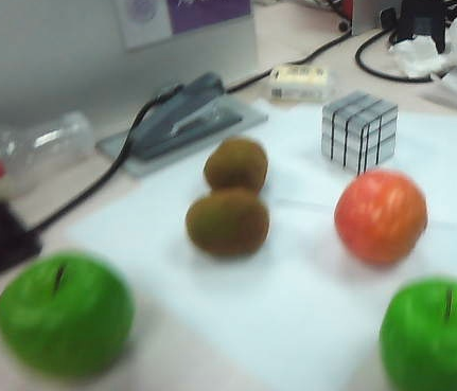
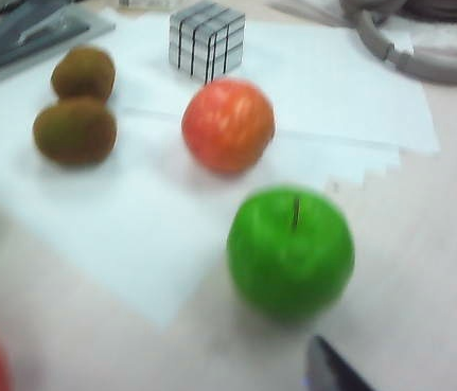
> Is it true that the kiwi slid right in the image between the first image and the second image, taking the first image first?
no
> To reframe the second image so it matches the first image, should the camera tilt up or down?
up
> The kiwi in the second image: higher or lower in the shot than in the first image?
higher
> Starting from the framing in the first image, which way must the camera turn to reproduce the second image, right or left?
right
